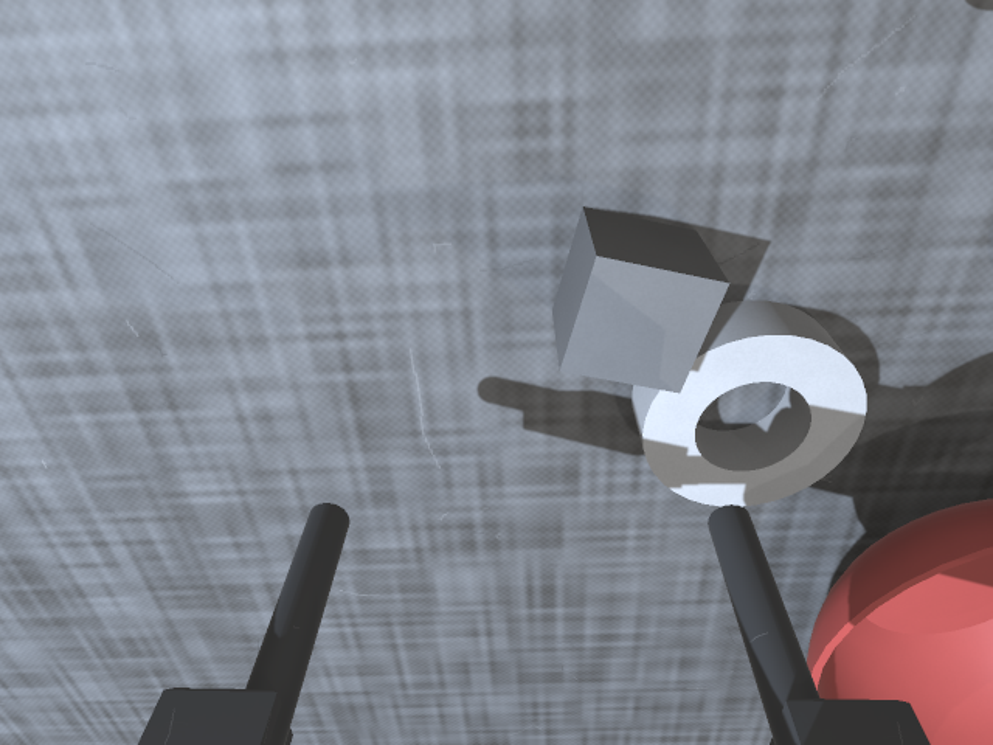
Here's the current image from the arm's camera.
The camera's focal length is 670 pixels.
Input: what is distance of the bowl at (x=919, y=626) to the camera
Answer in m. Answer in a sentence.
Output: The bowl at (x=919, y=626) sits about 0.260 m away.
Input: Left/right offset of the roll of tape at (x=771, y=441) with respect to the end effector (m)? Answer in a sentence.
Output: It comes to 0.074 m right.
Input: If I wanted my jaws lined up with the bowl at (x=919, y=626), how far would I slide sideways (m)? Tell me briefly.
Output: Approximately 0.156 m right.
